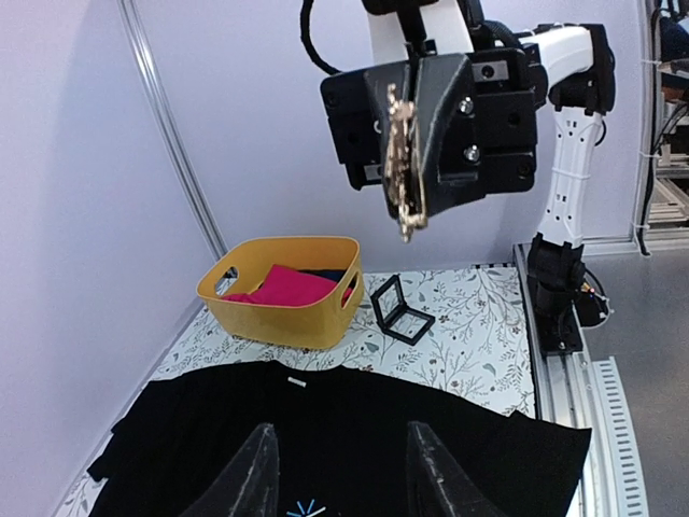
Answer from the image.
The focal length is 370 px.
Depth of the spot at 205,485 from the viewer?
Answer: Roughly 427 mm from the viewpoint.
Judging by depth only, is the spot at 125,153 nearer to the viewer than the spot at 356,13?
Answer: no
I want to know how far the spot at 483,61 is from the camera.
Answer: Estimated at 147 mm.
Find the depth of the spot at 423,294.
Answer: The camera is 688 mm from the spot at 423,294.
